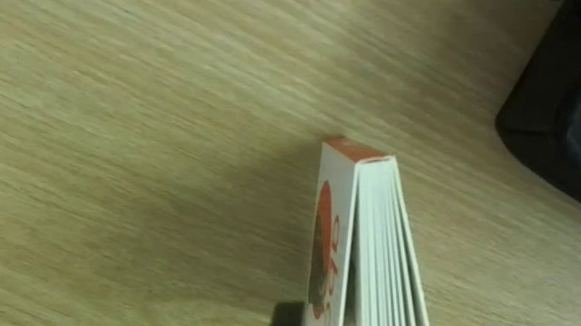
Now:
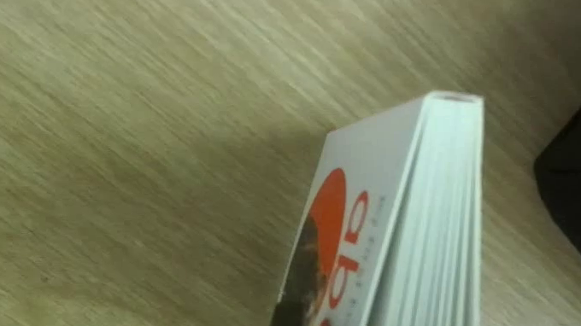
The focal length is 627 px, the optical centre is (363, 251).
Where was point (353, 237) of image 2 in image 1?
[334, 247]
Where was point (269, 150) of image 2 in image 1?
[281, 164]
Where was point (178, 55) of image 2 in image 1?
[198, 112]
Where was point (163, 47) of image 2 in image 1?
[186, 109]
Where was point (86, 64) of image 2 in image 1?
[136, 136]
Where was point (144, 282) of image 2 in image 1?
[216, 279]
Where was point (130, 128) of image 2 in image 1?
[178, 174]
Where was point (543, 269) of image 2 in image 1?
[518, 202]
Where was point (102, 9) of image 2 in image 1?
[136, 94]
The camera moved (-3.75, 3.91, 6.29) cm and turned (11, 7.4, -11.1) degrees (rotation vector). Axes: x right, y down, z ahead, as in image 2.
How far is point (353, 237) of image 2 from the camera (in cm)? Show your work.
In image 1: (334, 247)
Lens distortion: small
Corrected for the turn = (334, 247) rotated by (-11, -7.4, 11.1) degrees = (240, 355)
Shift in y = 355 - 237 = 118 px
Pixels from centre = 355 - 251 = 104 px
Depth = (focal length * move down - pixels from centre * move ahead) / shift = (627 * 3.91 - 104 * 6.29) / 118 = (2451.57 - 654.16) / 118 = 1797.41 / 118 = 15.2 cm
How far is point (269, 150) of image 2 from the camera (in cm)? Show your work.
In image 1: (281, 164)
Lens distortion: small
Corrected for the turn = (281, 164) rotated by (-11, -7.4, 11.1) degrees = (205, 261)
Shift in y = 261 - 150 = 111 px
Pixels from centre = 261 - 251 = 10 px
Depth = (focal length * move down - pixels from centre * move ahead) / shift = (627 * 3.91 - 10 * 6.29) / 111 = (2451.57 - 62.9) / 111 = 2388.67 / 111 = 21.5 cm
